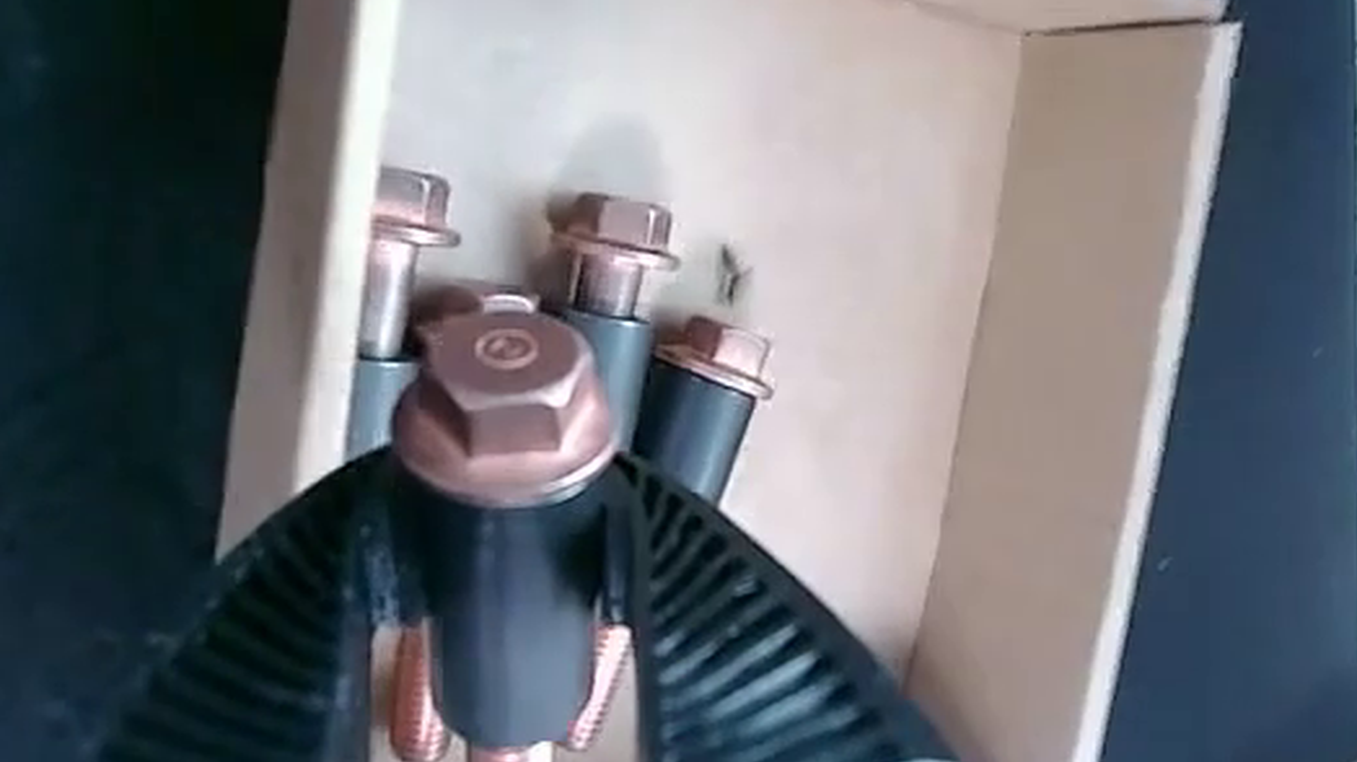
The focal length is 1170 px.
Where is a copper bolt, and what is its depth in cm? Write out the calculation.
Position in the image: (615, 239)
Edges: (613, 195), (613, 314)
Span in the image = 314 - 195 = 119 px
Actual span: about 2.1 cm
Depth = focal length * actual span / span in the image = 1170 * 2.1 / 119 = 20.6 cm
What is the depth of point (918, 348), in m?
0.266
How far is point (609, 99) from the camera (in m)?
0.218
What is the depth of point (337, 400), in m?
0.151
